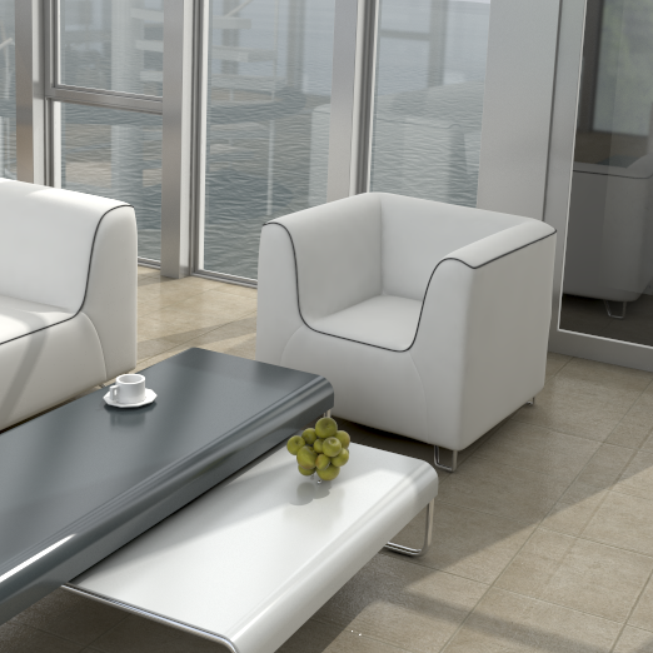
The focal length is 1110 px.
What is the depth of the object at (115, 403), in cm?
292.6
